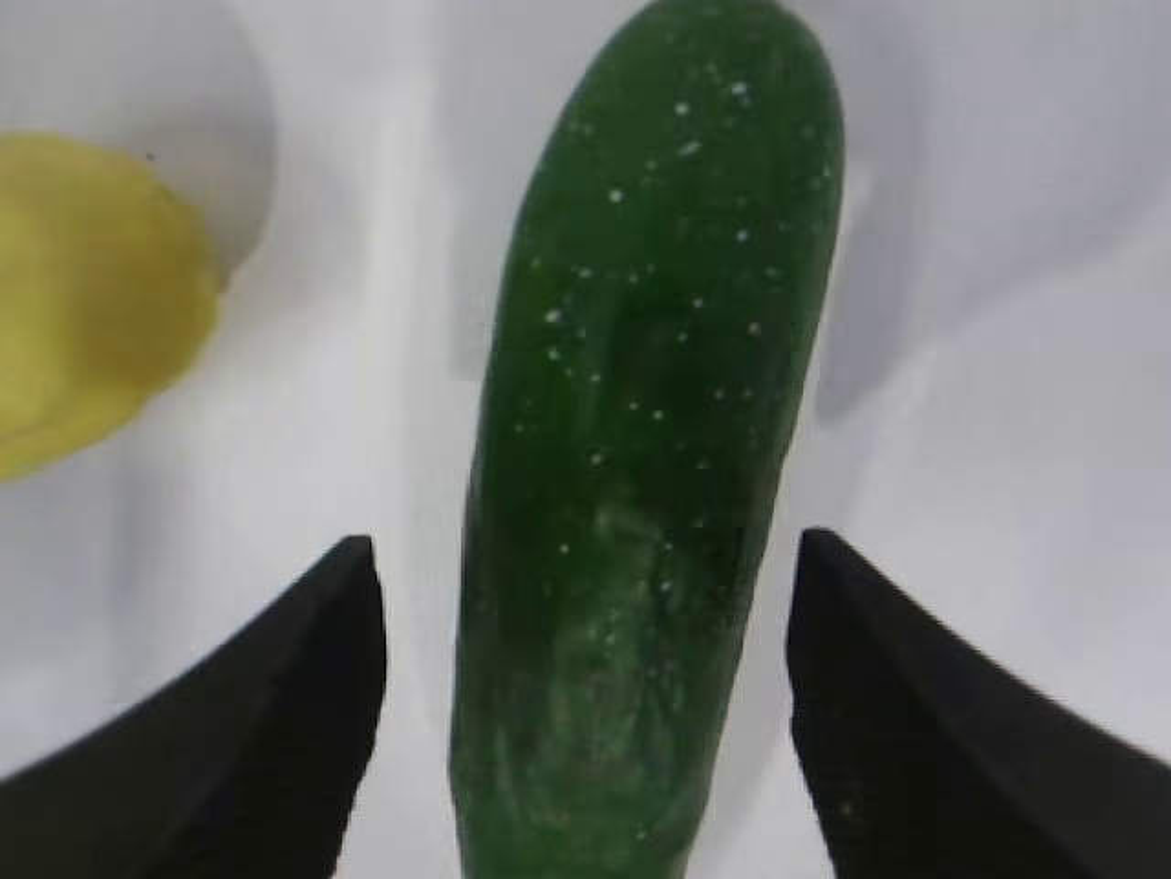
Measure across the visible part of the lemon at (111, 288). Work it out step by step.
Real size ≈ 4.1 cm
Endpoints: (111, 151), (111, 431)
Apparent size = 431 − 151 = 280 px
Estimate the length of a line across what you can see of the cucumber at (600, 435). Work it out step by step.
Real size ≈ 4.2 cm
Endpoints: (481, 410), (780, 474)
Apparent size = √((780 − 481)² + (474 − 410)²) = 306 px
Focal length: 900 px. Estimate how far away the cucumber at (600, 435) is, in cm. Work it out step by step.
Depth = focal length × real size / apparent size = 900 × 4.2 / 306 = 12.4 cm
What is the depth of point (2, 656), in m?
0.18
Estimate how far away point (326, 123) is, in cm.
14.5
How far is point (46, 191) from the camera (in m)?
0.12
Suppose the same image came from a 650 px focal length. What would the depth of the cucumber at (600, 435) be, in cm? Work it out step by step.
Depth = focal length × real size / apparent size = 650 × 4.2 / 306 = 8.9 cm
